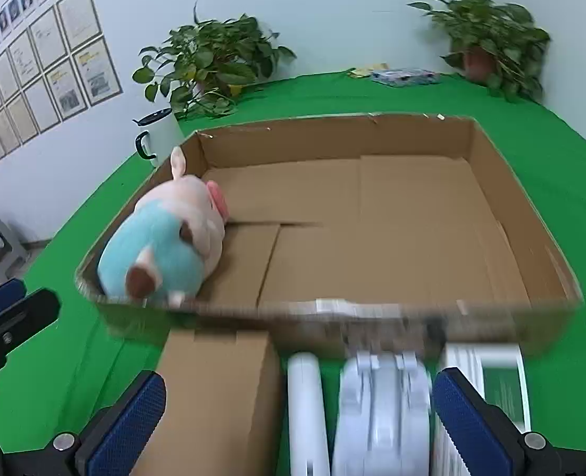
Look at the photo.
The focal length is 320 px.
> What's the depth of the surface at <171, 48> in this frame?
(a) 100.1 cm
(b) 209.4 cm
(a)
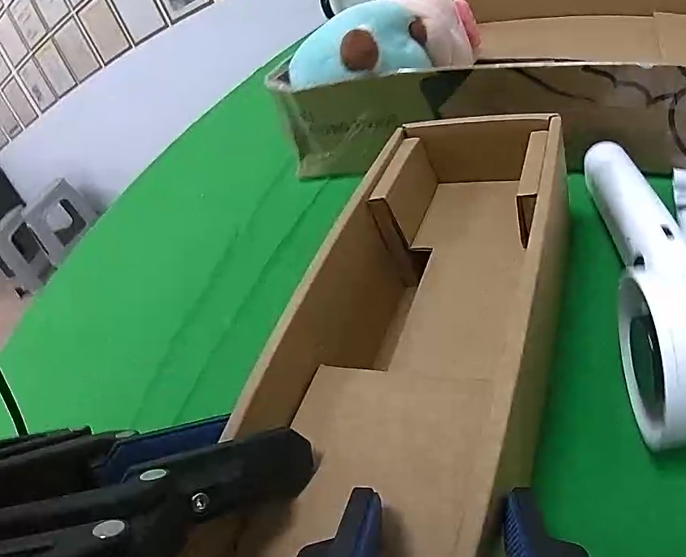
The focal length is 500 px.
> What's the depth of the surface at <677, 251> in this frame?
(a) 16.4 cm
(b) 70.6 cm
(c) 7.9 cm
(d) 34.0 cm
(a)
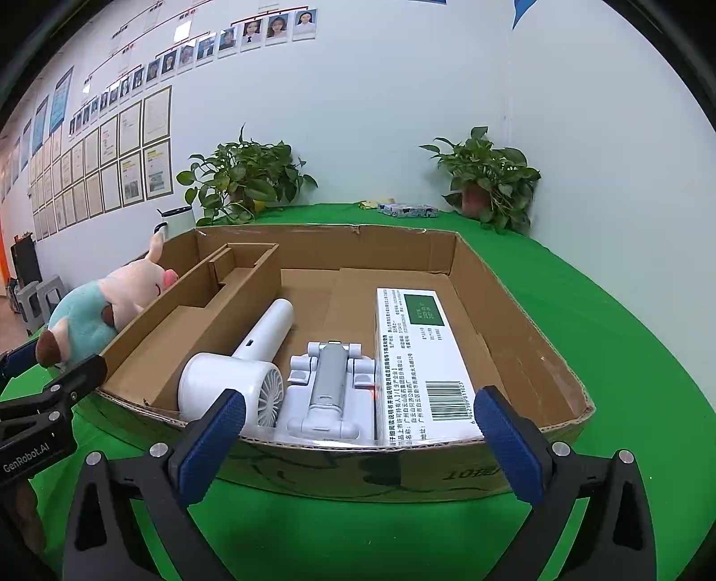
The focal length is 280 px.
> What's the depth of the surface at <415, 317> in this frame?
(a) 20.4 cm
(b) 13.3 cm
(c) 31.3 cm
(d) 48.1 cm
(a)
